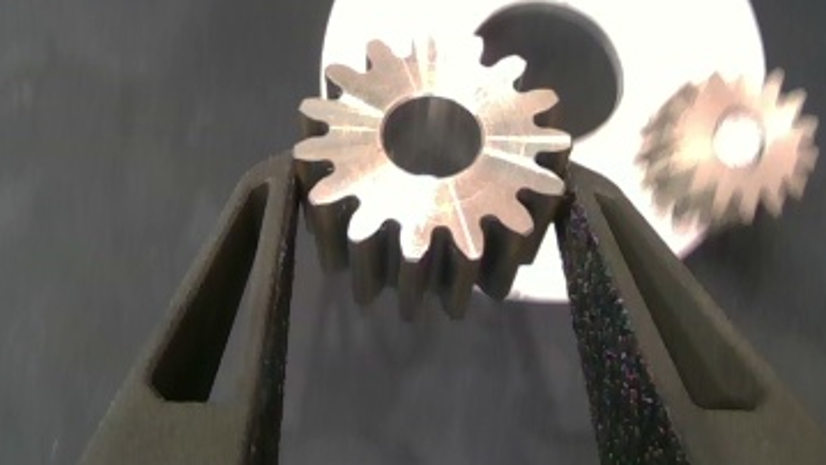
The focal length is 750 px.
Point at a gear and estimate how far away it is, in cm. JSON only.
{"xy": [433, 162], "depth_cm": 11.7}
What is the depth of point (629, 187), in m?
0.223
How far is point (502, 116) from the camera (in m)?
0.113
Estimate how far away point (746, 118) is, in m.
0.202
